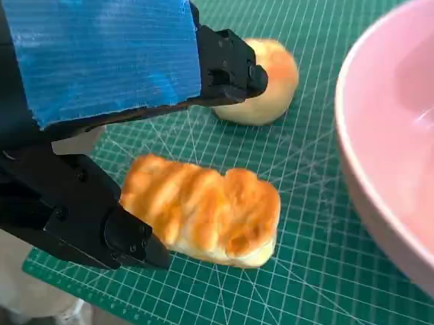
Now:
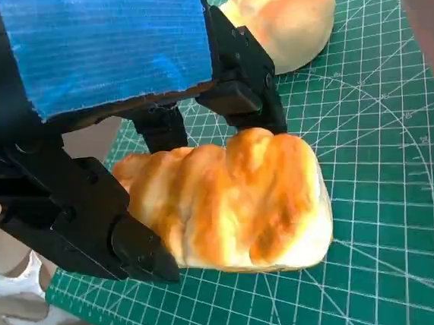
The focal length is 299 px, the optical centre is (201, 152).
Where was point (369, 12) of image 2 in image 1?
[317, 98]
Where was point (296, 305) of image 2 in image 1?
[236, 294]
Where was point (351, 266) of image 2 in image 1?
[274, 273]
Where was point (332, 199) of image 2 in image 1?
hidden
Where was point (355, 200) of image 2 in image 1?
[284, 230]
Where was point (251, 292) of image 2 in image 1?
[206, 283]
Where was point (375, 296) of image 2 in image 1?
[284, 293]
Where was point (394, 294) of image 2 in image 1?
[295, 292]
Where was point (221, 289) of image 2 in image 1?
[184, 278]
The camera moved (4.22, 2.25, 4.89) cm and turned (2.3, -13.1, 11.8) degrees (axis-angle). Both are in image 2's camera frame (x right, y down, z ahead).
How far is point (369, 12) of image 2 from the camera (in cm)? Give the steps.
In image 1: (317, 98)
Lens distortion: small
Corrected for the turn = (317, 98) rotated by (-2.3, 13.1, -11.8) degrees = (388, 72)
Parallax in y = 72 − 12 = 60 px
Pixels from centre = 72 − 152 = -80 px
Depth = (focal length × move down − pixels from centre × move ahead) / parallax = (299 × 2.25 − (-80) × 4.89) / 60 = (672.75 − (-391.2)) / 60 = 1063.95 / 60 = 17.7 cm
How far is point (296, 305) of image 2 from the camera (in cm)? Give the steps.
In image 1: (236, 294)
Lens distortion: small
Corrected for the turn = (236, 294) rotated by (-2.3, 13.1, -11.8) degrees = (343, 301)
Parallax in x = 343 − 296 = 47 px
Pixels from centre = 343 − 201 = 142 px
Depth = (focal length × move right − pixels from centre × move ahead) / parallax = (299 × 4.22 − 142 × 4.89) / 47 = (1261.78 − 694.38) / 47 = 567.4 / 47 = 12.1 cm
